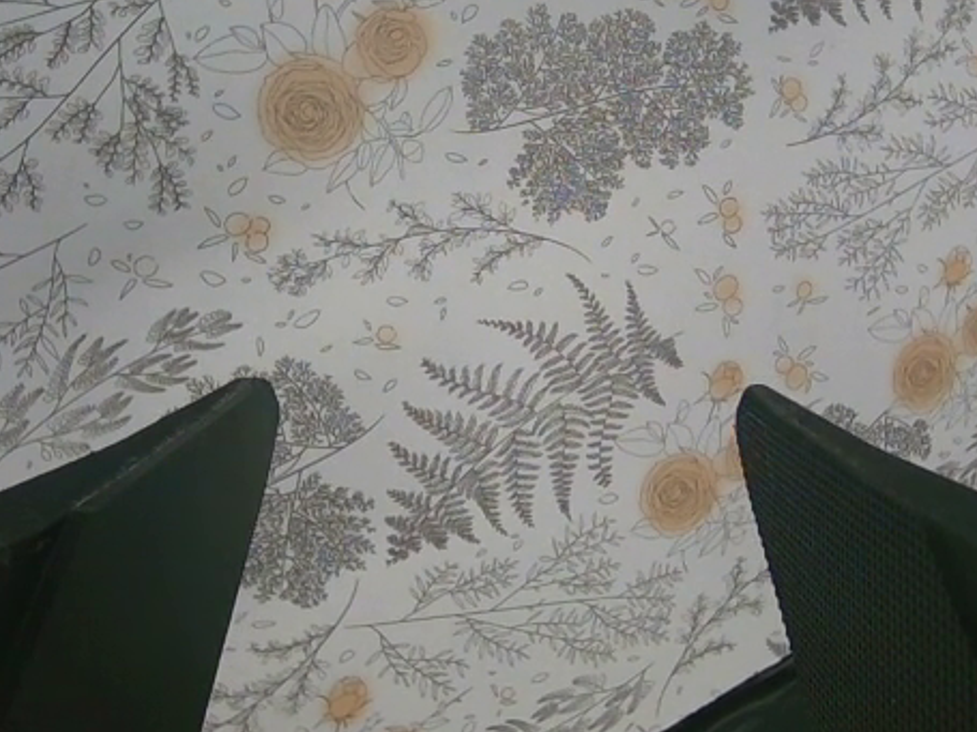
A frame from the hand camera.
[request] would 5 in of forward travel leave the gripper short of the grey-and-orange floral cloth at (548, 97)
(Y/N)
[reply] Y
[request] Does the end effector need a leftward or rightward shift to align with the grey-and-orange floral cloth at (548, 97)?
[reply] right
